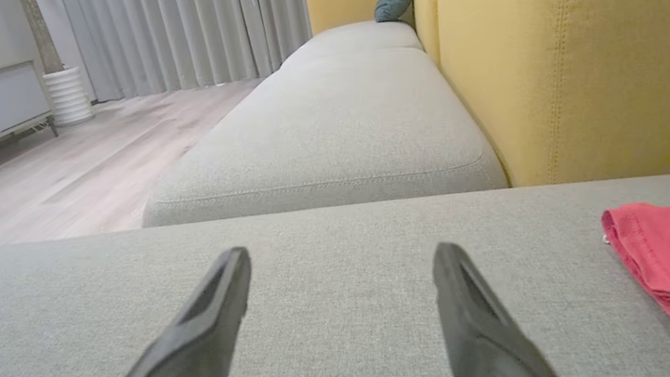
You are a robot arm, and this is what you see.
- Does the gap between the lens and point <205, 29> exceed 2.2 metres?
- Yes
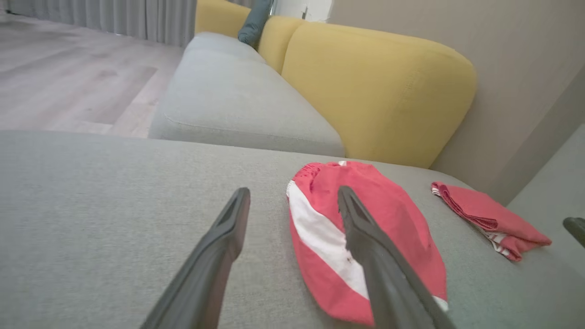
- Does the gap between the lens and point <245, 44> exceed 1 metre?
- Yes
